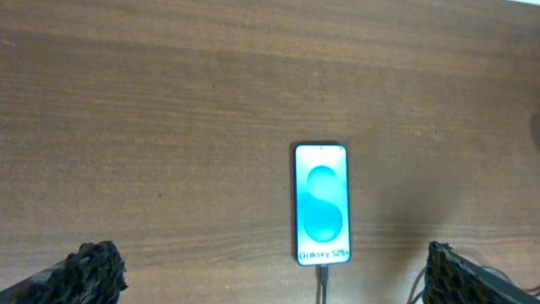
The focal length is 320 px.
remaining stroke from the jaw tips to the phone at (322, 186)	11.6in
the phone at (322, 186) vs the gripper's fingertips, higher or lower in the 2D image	higher
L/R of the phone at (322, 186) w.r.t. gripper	right
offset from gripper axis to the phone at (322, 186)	2.2in to the right / 6.4in down
